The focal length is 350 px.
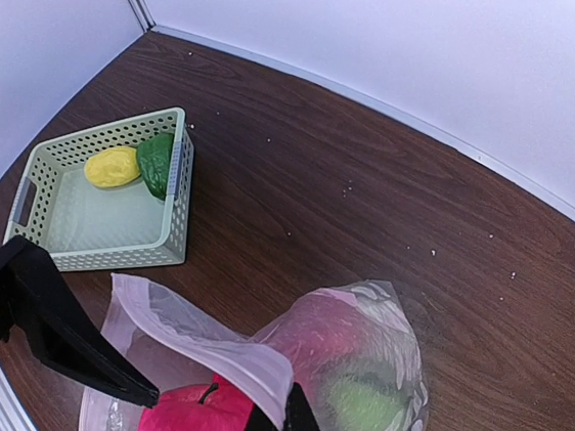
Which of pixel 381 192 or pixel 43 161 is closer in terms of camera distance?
pixel 381 192

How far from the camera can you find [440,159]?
0.453 metres

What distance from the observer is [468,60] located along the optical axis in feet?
1.188

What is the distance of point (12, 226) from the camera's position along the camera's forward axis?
41.0 centimetres

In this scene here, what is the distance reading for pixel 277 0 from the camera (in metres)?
0.473

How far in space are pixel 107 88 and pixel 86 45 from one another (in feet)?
0.494

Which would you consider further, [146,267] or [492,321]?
[146,267]

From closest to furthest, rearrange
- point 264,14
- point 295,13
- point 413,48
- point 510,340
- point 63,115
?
point 510,340 → point 413,48 → point 295,13 → point 264,14 → point 63,115

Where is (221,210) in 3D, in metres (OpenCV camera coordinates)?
(-0.089, -0.007, 0.464)

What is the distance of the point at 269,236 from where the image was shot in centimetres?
43.7

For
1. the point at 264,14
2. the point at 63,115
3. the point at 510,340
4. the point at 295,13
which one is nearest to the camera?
the point at 510,340

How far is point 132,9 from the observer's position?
692 millimetres

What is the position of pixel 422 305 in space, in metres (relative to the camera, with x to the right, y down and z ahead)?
(0.156, 0.104, 0.373)

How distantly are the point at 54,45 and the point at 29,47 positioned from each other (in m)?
0.062

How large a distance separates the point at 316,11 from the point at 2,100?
660 mm

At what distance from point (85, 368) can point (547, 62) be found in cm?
47.9

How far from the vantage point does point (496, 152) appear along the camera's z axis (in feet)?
1.441

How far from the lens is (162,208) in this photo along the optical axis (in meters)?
0.474

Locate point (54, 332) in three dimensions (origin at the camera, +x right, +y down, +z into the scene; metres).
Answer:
(-0.107, 0.054, 0.129)

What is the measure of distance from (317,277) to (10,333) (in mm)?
502

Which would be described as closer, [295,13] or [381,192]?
[381,192]

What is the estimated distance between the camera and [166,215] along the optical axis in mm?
373

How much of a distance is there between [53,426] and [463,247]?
609 millimetres
